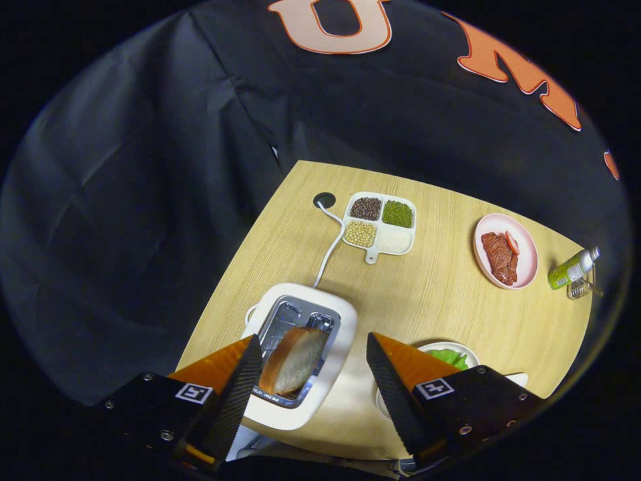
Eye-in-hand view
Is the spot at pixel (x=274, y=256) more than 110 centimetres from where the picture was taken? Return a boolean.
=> false
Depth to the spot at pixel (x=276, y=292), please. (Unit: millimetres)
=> 247 millimetres
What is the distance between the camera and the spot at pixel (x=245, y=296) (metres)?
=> 0.42 metres
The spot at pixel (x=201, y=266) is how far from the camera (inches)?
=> 31 inches
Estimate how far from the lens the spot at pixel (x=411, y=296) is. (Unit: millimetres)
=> 377 millimetres
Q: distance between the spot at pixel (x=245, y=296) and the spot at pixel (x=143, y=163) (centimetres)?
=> 57 centimetres
